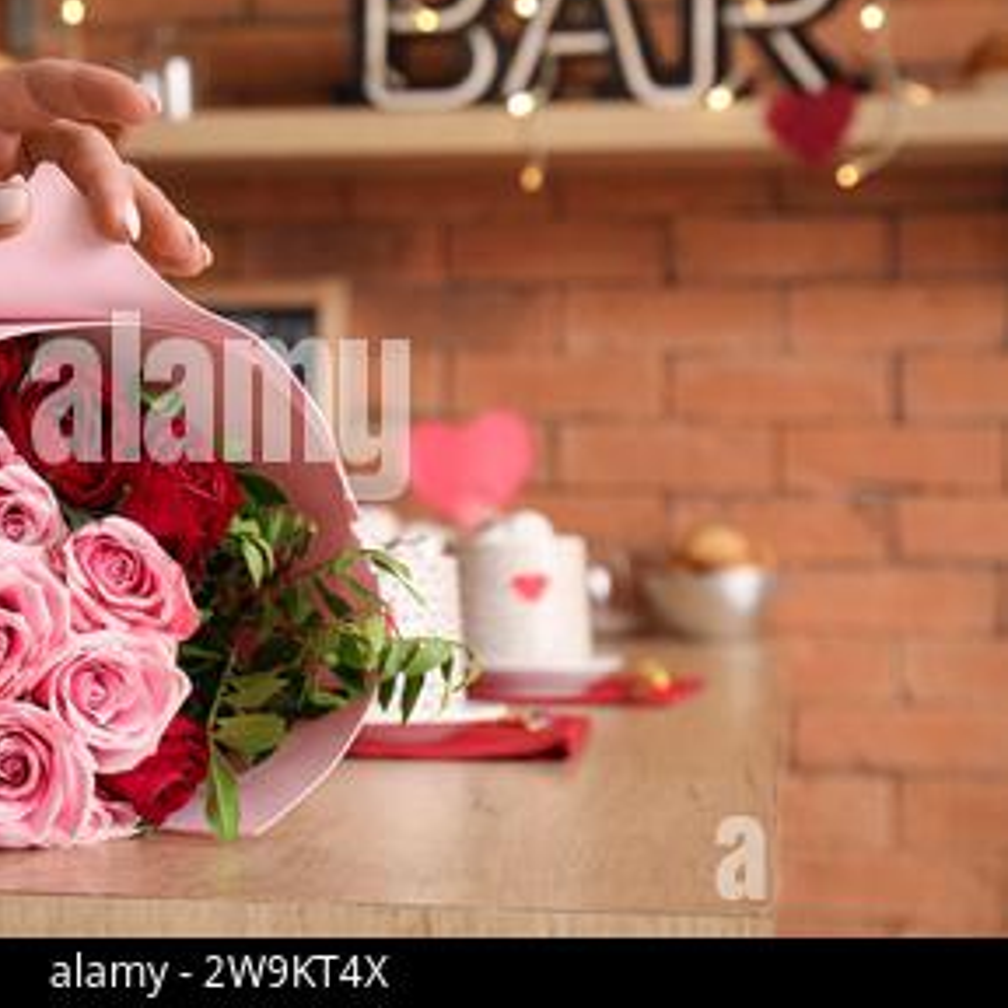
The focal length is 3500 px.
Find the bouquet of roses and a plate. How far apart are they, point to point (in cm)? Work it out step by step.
Bouquet of roses: pixel (47, 628), depth ≈ 151.5 cm
Plate: pixel (547, 677), depth ≈ 229.0 cm
Gap across the image ≈ 29.8 cm
Depth gap = 229.0 - 151.5 = 77.5 cm
Distance = sqrt(gap across the image^2 + depth gap^2) = sqrt(29.8^2 + 77.5^2) = 83.0 cm
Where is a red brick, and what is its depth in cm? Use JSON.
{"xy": [561, 250], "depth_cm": 339.7}
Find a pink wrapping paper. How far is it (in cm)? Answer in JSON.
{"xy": [82, 306], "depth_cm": 154.4}
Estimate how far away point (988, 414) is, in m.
3.31
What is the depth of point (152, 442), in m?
1.56
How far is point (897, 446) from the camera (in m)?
3.33
